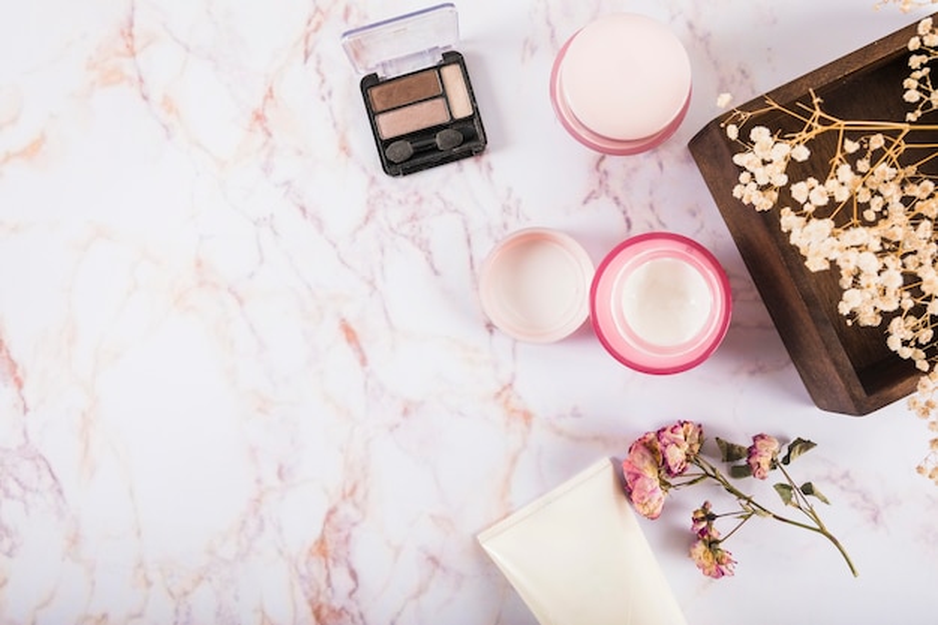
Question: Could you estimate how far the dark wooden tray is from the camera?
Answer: about 55.3 centimeters

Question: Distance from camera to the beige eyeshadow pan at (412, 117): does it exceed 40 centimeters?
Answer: yes

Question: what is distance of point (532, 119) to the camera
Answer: about 61.0 centimeters

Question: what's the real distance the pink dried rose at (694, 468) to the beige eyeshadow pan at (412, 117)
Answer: about 20.4 centimeters

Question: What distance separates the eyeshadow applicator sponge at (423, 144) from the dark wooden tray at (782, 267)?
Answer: about 16.7 centimeters

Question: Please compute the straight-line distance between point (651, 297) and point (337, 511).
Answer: about 17.3 centimeters

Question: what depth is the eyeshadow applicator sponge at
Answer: about 59.8 centimeters

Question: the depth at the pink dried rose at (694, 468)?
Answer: about 61.0 centimeters

